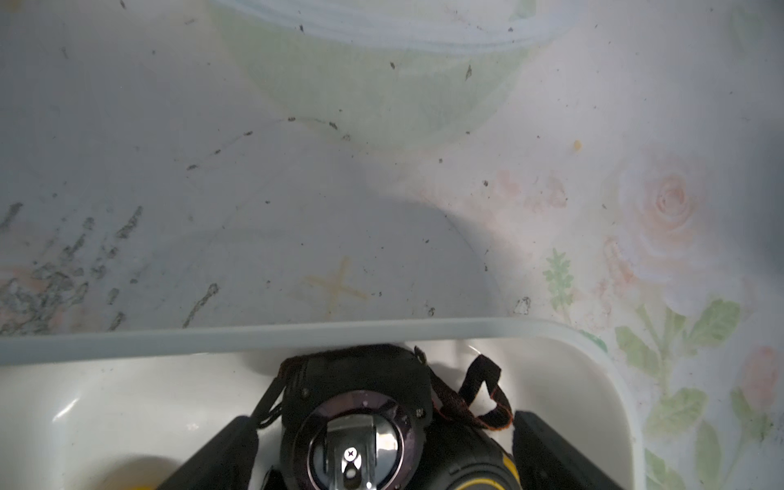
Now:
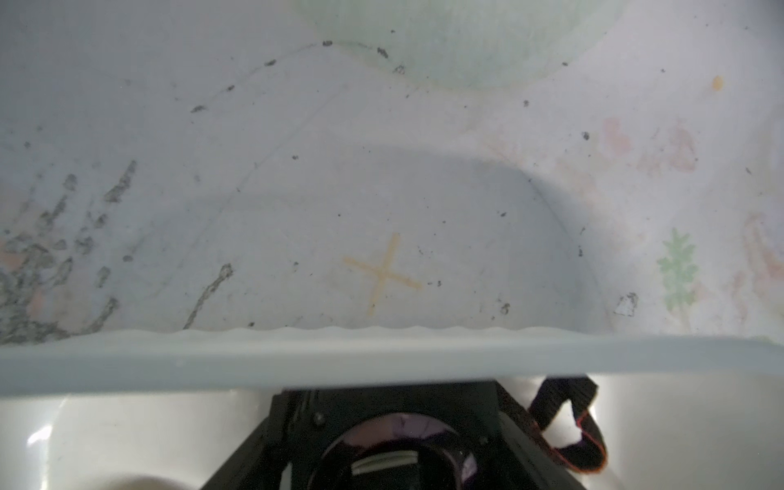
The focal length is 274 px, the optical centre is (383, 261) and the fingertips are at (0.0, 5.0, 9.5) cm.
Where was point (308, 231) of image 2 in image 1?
[278, 257]
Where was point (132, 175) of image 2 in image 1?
[139, 217]
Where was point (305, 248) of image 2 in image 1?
[275, 270]
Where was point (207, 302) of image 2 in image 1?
[197, 314]
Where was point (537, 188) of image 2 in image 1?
[451, 221]
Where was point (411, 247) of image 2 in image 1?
[358, 267]
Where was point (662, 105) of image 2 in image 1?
[539, 160]
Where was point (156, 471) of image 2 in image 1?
[155, 451]
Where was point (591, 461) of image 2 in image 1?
[502, 421]
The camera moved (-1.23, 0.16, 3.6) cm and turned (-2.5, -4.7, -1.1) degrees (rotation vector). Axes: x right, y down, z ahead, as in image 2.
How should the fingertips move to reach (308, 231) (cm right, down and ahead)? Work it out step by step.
Same point in image 1: (278, 257)
Lens distortion: small, but non-square pixels can throw off triangulation
Estimated depth ≈ 10.2 cm
Right of the camera = (x - centre x) · depth / focal length = (308 - 383) · 10.2 / 274 = -2.8 cm
Down from the camera = (y - centre y) · depth / focal length = (231 - 261) · 10.2 / 274 = -1.1 cm
From the fingertips = (right, down, depth) - fingertips = (-2.8, -1.1, 10.2) - (0.0, 5.0, 9.5) = (-2.8, -6.1, 0.7) cm
Between the fingers? no
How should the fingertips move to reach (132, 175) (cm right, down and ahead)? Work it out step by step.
Same point in image 1: (139, 217)
Lens distortion: small
With the camera's turn undone = (139, 217) rotated by (2.5, 4.7, 1.1) degrees = (176, 204)
Parallax in x = 176 - 132 = 44 px
Pixels from centre = 176 - 383 = -207 px
Depth = (focal length · move right - pixels from centre · move ahead) / parallax = (274 · (-1.23) - (-207) · 3.6) / 44 = (-337.02 - (-745.2)) / 44 = 408.18 / 44 = 9.3 cm
Right of the camera = (x - centre x) · depth / focal length = (132 - 383) · 9.3 / 274 = -8.5 cm
Down from the camera = (y - centre y) · depth / focal length = (175 - 261) · 9.3 / 274 = -2.9 cm
From the fingertips = (right, down, depth) - fingertips = (-8.5, -2.9, 9.3) - (0.0, 5.0, 9.5) = (-8.5, -7.9, -0.2) cm
Between the fingers? no
